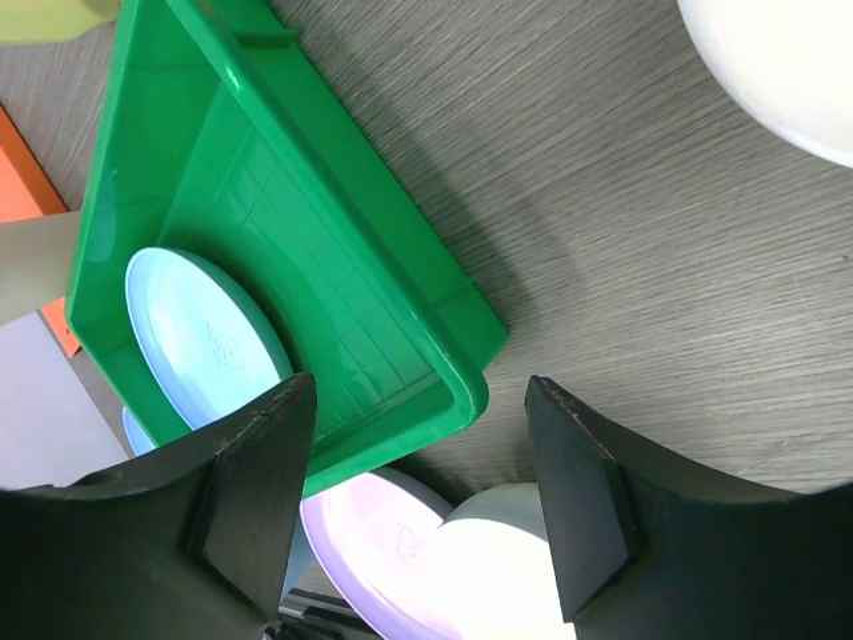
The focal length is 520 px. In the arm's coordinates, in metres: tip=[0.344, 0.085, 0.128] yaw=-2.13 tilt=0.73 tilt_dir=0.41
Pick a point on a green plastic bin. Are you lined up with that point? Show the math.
Green plastic bin: at (232, 160)
Where the gripper would land if it went straight down: (572, 265)
Offset right in the image ≈ -0.227 m
Offset up in the image ≈ 0.020 m
Image right, in the arm's axes = (cos(yaw), sin(yaw)) = (cos(-2.13), sin(-2.13)) = (-0.531, -0.848)
Image up, in the arm's axes = (-sin(yaw), cos(yaw)) = (0.848, -0.531)
Move = offset right × image right + offset up × image up = -0.227 × (-0.531, -0.848) + 0.020 × (0.848, -0.531) = (0.137, 0.182) m
Goal = tip + move = (0.344, 0.085) + (0.137, 0.182) = (0.481, 0.267) m
Distance to move = √(0.137² + 0.182²) = 0.228 m
Lined up (within 0.02 m)? 0.228 ≥ 0.02, so no
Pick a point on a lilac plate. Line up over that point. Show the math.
Lilac plate: at (371, 526)
Where the gripper would land if it went straight down: (572, 265)
Offset right in the image ≈ -0.133 m
Offset up in the image ≈ -0.258 m
Image right, in the arm's axes = (cos(yaw), sin(yaw)) = (cos(-2.13), sin(-2.13)) = (-0.531, -0.848)
Image up, in the arm's axes = (-sin(yaw), cos(yaw)) = (0.848, -0.531)
Move = offset right × image right + offset up × image up = -0.133 × (-0.531, -0.848) + (-0.258) × (0.848, -0.531) = (-0.148, 0.250) m
Goal = tip + move = (0.344, 0.085) + (-0.148, 0.250) = (0.196, 0.335) m
Distance to move = √((-0.148)² + 0.250²) = 0.291 m
Lined up already (within 0.02 m)? 0.291 ≥ 0.02, so no
